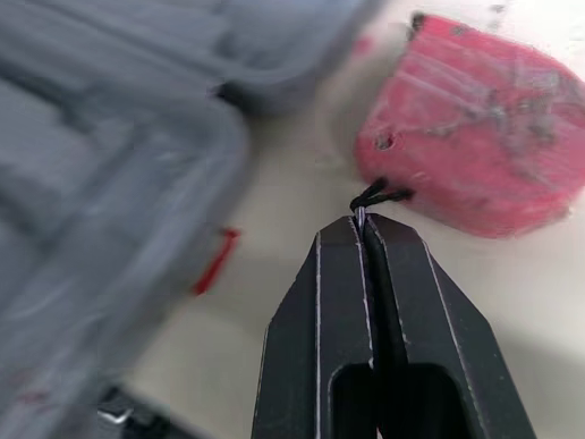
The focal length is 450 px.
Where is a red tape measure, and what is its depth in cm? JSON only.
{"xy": [480, 141], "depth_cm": 10.2}
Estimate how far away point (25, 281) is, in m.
0.11
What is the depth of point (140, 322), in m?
0.10
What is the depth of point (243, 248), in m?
0.12
